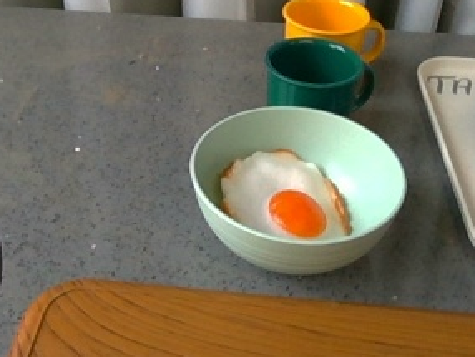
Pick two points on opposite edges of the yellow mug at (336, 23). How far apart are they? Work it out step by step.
Physical size: about 9.7 cm
Edge pixels: (285, 7), (385, 39)
Size in the image = sqrt((385 - 285)^2 + (39 - 7)^2) = 105 px
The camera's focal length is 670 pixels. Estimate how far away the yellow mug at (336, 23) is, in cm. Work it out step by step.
Depth = focal length * physical size / size in the image = 670 * 9.7 / 105 = 61.9 cm
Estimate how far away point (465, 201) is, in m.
0.470
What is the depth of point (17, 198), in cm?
46.2
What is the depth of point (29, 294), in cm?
38.8
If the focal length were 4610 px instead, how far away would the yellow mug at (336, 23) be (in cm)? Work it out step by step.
Depth = focal length * physical size / size in the image = 4610 * 9.7 / 105 = 425.9 cm
